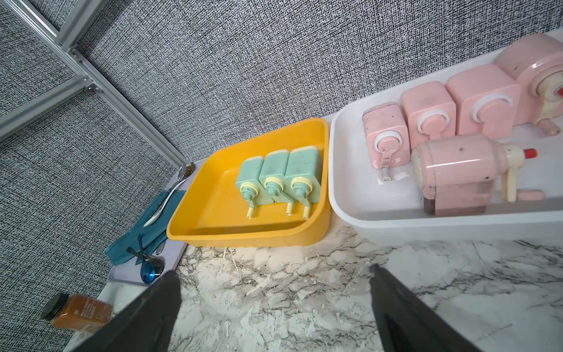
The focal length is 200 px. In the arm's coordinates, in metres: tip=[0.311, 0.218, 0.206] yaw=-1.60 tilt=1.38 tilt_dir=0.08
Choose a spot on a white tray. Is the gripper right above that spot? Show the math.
White tray: pixel (344, 195)
Going straight down, the gripper lands: below the picture
Gap right in the picture ≈ 0.034 m
Gap up in the picture ≈ 0.168 m
Picture right, in the arm's axes = (cos(yaw), sin(yaw)) = (cos(-1.60), sin(-1.60)) = (-0.029, -1.000)
Picture up, in the arm's axes = (-sin(yaw), cos(yaw)) = (1.000, -0.029)
Move = gap right × picture right + gap up × picture up = 0.034 × (-0.029, -1.000) + 0.168 × (1.000, -0.029) = (0.167, -0.039) m
New position = tip + move = (0.311, 0.218) + (0.167, -0.039) = (0.478, 0.179) m
Distance to move = √(0.167² + (-0.039)²) = 0.171 m
Lined up (within 0.02 m)? 0.171 ≥ 0.02, so no
